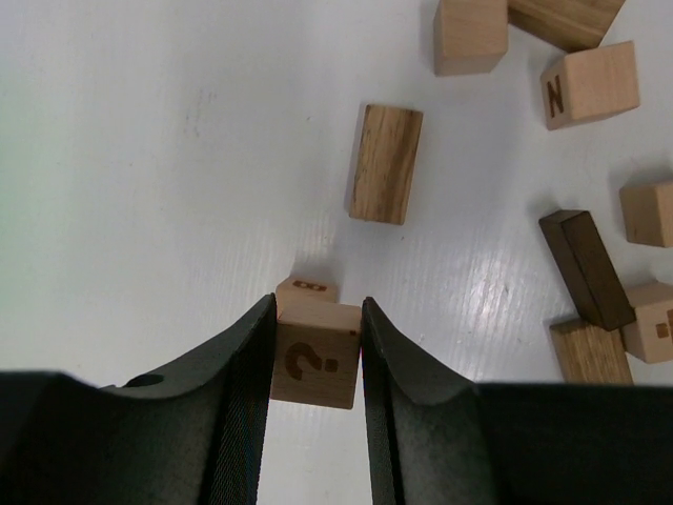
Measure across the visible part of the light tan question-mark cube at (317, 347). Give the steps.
True size ≈ 3.6 cm
Edge pixels: (310, 404), (323, 302)
Size in pixels = √((323 - 310)² + (404 - 302)²) = 103 px
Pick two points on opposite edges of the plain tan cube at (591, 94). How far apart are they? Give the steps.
True size ≈ 3.1 cm
Edge pixels: (583, 52), (597, 120)
Size in pixels = √((597 - 583)² + (120 - 52)²) = 69 px
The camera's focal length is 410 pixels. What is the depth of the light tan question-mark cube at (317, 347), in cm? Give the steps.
Depth = focal length × true size / size in pixels = 410 × 3.6 / 103 = 14.3 cm
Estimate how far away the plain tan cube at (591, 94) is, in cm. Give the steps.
Depth = focal length × true size / size in pixels = 410 × 3.1 / 69 = 18.4 cm
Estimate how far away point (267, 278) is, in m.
0.244
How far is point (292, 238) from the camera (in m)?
0.239
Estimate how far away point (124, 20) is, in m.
0.234
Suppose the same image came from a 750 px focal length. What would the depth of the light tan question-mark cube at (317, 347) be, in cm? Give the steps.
Depth = focal length × true size / size in pixels = 750 × 3.6 / 103 = 26.2 cm
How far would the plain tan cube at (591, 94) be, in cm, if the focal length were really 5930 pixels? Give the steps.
Depth = focal length × true size / size in pixels = 5930 × 3.1 / 69 = 266.4 cm
